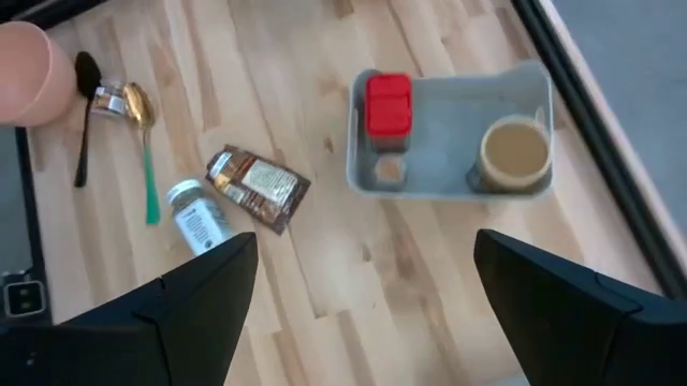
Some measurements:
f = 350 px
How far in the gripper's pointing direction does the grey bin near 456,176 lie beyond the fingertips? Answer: 29.6cm
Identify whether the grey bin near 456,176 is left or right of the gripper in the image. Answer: right
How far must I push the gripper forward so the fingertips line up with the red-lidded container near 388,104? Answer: 26.7cm
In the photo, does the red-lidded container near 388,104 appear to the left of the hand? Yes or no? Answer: no
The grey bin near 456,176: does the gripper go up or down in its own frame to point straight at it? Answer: down
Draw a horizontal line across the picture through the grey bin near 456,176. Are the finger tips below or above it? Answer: below
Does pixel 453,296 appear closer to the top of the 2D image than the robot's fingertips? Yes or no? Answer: no
